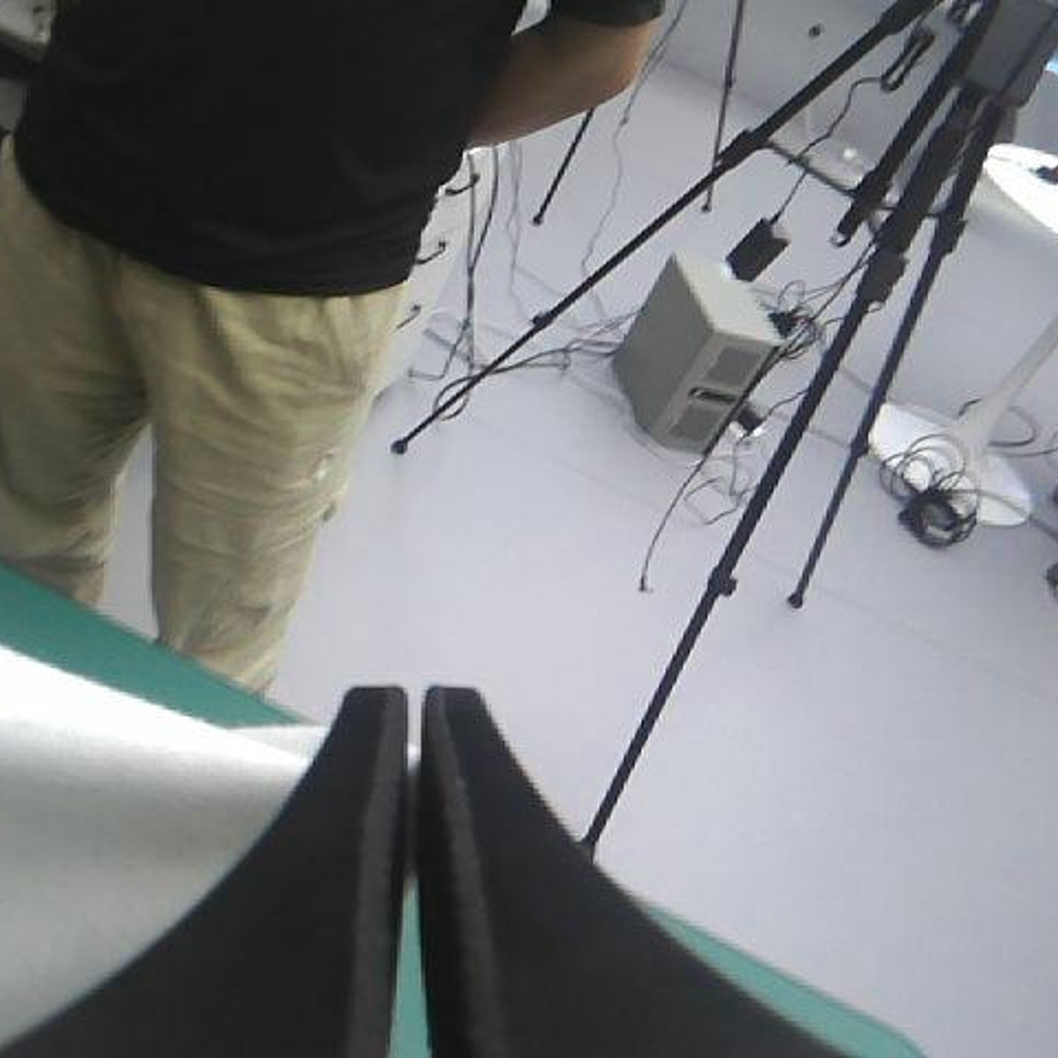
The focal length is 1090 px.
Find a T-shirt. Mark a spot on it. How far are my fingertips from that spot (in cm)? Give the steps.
Where the fingertips would meet: pixel (412, 764), depth ≈ 12.2 cm
T-shirt: pixel (258, 144), depth ≈ 72.3 cm
Forward = object depth - fingertip depth = 72.3 - 12.2 = 60.1 cm
Right of the fingertips ≈ -9.5 cm
Down from the fingertips ≈ -25.3 cm
Total distance = √(forward² + right² + down²) = √(60.1² + (-9.5)² + (-25.3)²) = 65.9 cm
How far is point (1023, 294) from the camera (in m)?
3.95
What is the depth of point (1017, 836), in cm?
188.0
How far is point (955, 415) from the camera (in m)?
3.03
